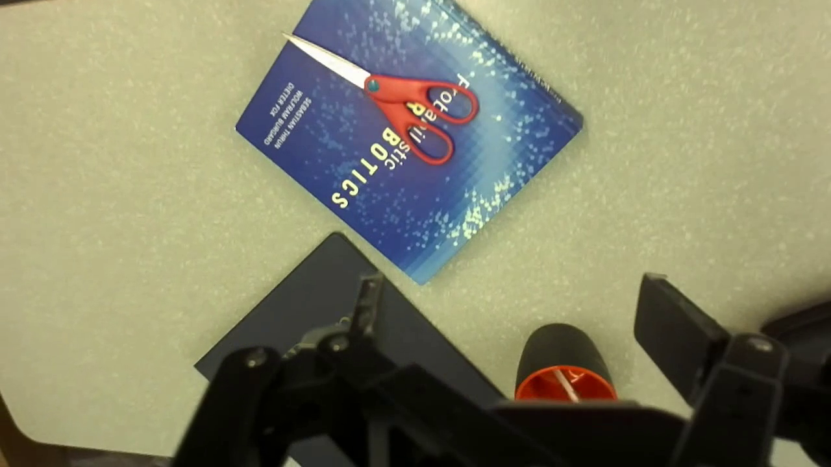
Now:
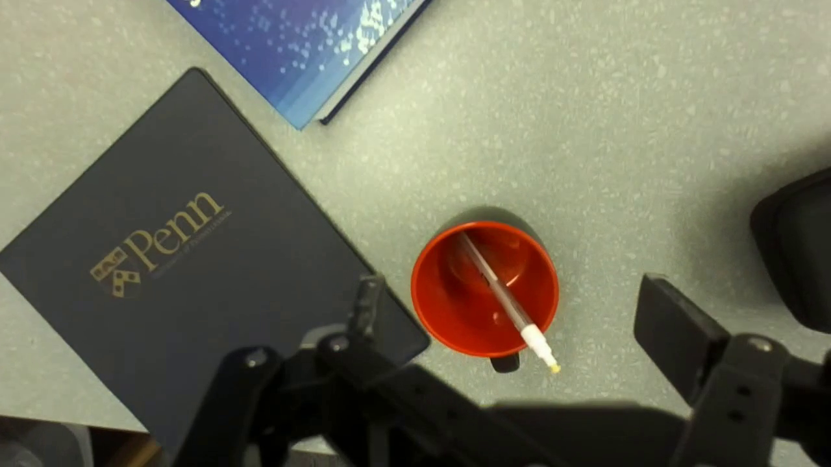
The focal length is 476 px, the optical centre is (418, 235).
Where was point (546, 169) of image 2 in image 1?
[603, 299]
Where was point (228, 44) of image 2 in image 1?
[369, 231]
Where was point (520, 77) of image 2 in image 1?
[581, 239]
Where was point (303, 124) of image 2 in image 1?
[424, 281]
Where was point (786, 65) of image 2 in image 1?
[782, 232]
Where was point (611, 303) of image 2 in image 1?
[655, 388]
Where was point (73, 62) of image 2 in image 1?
[242, 227]
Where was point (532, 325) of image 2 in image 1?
hidden
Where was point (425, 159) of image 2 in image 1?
[510, 292]
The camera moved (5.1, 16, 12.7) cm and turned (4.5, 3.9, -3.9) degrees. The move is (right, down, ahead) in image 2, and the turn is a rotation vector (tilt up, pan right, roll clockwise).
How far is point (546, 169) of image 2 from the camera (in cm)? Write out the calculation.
Same point in image 1: (603, 299)
Lens distortion: small
With the camera's turn undone = (603, 299) rotated by (-4.5, -3.9, 3.9) degrees = (563, 347)
Disparity in y = 347 − 169 = 178 px
Pixels from centre = 347 − 235 = 112 px
Depth = (focal length × move down − pixels from centre × move ahead) ÷ disparity = (476 × 16 − 112 × 12.7) ÷ 178 = (7616 − 1422.4) ÷ 178 = 6193.6 ÷ 178 = 34.8 cm
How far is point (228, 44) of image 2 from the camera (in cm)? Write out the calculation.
Same point in image 1: (369, 231)
Lens distortion: small
With the camera's turn undone = (369, 231) rotated by (-4.5, -3.9, 3.9) degrees = (335, 264)
Disparity in y = 264 − 44 = 220 px
Pixels from centre = 264 − 235 = 29 px
Depth = (focal length × move down − pixels from centre × move ahead) ÷ disparity = (476 × 16 − 29 × 12.7) ÷ 220 = (7616 − 368.3) ÷ 220 = 7247.7 ÷ 220 = 32.9 cm
